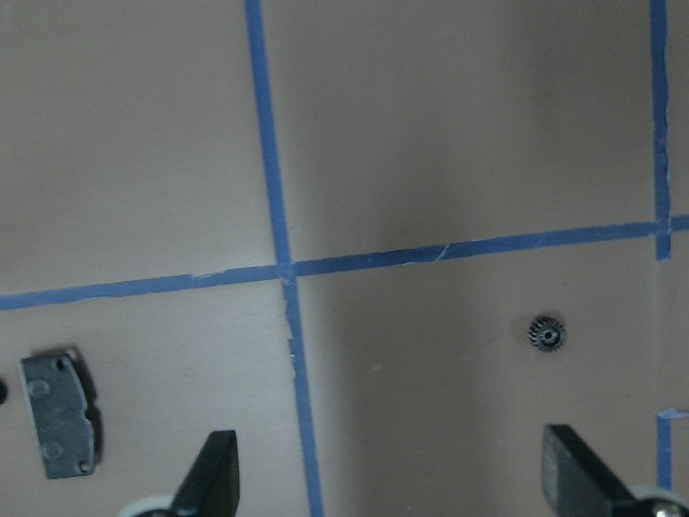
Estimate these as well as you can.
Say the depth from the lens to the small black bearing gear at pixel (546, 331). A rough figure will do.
The small black bearing gear at pixel (546, 331) has a depth from the camera of 0.33 m.
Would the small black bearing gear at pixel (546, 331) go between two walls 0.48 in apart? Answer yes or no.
No
